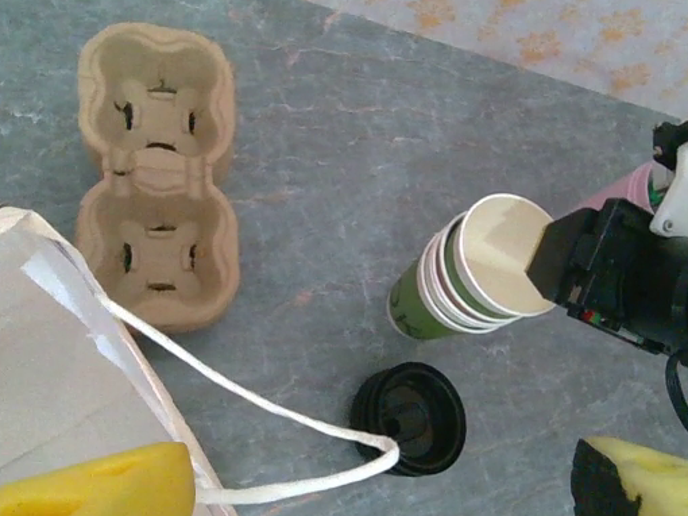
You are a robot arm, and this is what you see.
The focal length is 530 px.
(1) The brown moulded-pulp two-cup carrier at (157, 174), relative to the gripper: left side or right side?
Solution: Left
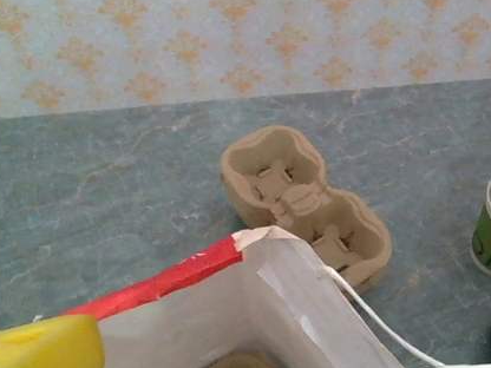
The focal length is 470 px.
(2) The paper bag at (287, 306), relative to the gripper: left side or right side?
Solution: Left
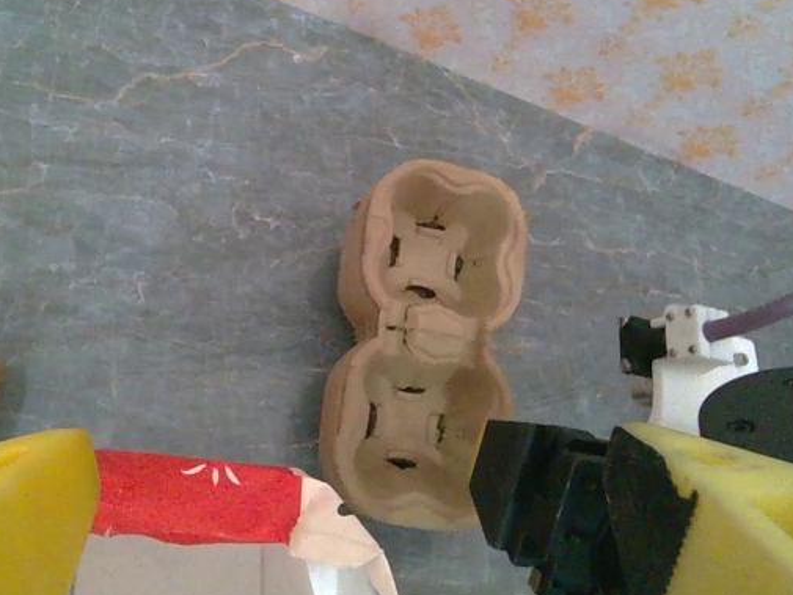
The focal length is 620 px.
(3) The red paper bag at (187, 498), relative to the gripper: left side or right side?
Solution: Left
